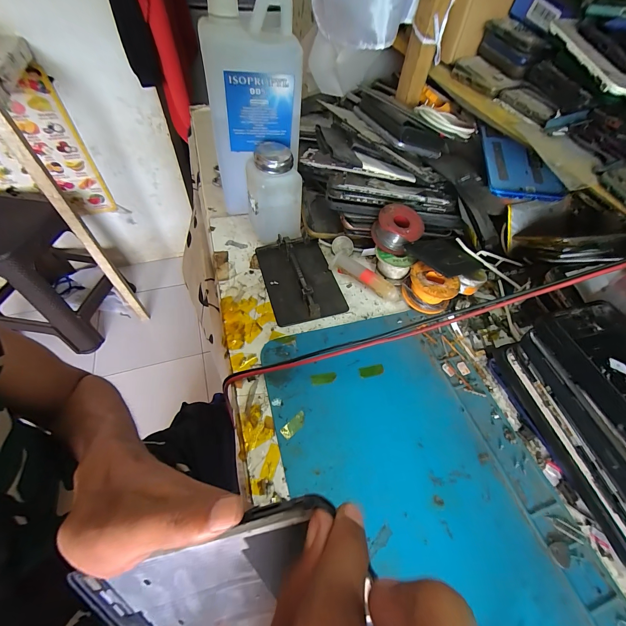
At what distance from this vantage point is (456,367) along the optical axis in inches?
11.44

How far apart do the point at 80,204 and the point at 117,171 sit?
0.240 m

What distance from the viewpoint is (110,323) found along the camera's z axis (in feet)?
4.609

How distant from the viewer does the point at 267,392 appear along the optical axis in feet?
0.862

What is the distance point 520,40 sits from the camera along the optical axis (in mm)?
294

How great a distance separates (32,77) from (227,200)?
113.2cm

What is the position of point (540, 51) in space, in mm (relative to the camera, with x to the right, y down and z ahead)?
(227, -262, 296)

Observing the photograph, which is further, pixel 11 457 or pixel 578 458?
pixel 578 458

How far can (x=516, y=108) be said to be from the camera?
0.295 m

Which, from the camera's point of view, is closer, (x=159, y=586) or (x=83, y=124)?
(x=159, y=586)

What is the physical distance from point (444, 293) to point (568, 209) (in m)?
0.220

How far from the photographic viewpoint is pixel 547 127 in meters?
0.271

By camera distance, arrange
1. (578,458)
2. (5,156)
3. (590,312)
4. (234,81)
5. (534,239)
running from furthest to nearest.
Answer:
1. (5,156)
2. (534,239)
3. (234,81)
4. (590,312)
5. (578,458)

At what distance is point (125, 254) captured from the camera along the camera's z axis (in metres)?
1.519

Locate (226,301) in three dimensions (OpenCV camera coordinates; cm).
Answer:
(-9.3, -1.3, 31.8)

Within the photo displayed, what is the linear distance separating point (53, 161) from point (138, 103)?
1.346 ft

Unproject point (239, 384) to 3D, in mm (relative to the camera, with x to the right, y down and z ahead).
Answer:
(-65, 64, 264)

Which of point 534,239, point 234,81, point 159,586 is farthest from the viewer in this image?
point 534,239

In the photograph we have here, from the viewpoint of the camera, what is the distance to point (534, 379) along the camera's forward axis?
0.243m

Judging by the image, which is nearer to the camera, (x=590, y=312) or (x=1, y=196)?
(x=590, y=312)

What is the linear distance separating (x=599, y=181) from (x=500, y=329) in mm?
152

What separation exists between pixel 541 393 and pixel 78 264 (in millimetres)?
1800

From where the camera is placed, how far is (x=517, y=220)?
0.354 meters
